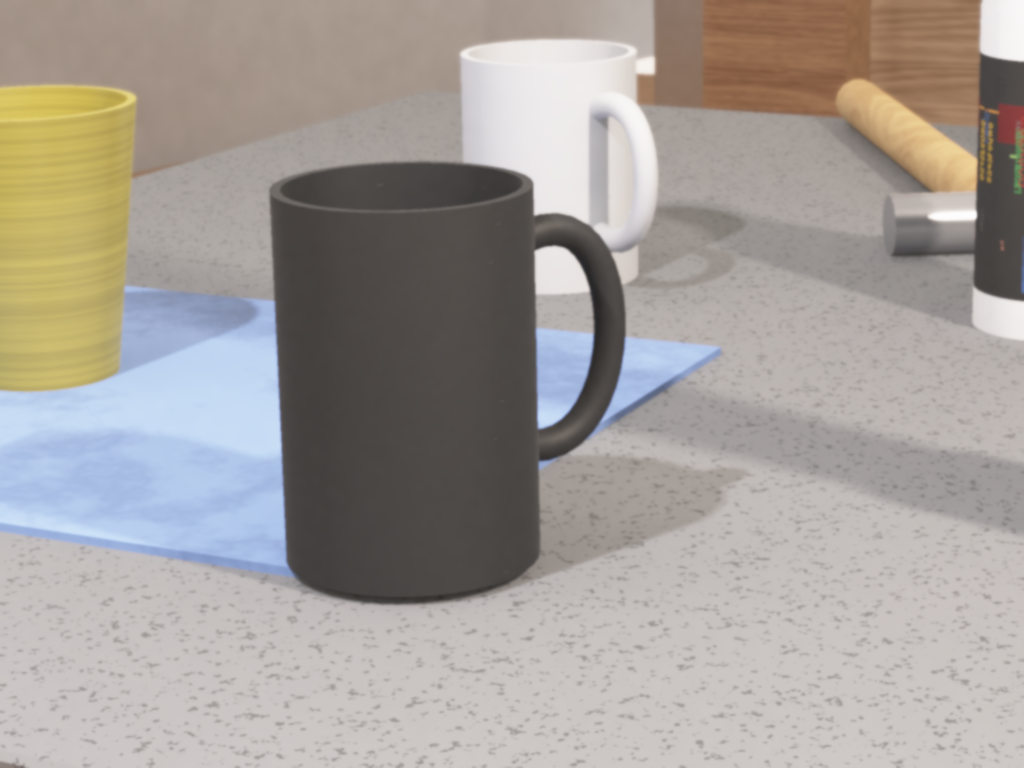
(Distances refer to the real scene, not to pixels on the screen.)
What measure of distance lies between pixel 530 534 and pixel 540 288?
0.346 meters

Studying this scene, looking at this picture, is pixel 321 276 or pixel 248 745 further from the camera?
pixel 321 276

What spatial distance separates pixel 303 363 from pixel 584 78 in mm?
370

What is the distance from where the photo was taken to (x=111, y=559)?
2.493ft

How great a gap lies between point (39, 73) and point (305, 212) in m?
3.934

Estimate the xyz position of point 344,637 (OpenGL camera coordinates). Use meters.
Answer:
(-0.045, -0.068, -0.695)

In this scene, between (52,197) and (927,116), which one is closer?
(52,197)

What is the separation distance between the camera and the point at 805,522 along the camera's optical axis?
0.780 meters

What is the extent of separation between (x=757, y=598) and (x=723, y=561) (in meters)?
0.032

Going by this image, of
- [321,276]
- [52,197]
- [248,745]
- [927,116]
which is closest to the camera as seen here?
[248,745]

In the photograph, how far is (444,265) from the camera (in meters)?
0.693

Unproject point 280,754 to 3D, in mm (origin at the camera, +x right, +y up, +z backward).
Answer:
(-56, -89, -620)

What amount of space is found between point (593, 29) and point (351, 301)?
5.181m

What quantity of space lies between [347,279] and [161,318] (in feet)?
1.153

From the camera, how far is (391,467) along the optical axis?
70.6cm

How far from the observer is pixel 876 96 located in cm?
138.6

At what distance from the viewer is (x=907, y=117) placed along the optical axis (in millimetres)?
1320

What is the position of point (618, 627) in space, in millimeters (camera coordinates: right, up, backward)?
(29, -66, -698)

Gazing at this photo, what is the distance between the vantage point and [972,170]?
1181 millimetres

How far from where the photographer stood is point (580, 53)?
3.649 ft

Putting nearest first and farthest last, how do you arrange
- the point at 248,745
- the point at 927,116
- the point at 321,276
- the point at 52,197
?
the point at 248,745 < the point at 321,276 < the point at 52,197 < the point at 927,116

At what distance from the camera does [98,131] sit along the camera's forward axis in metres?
0.907
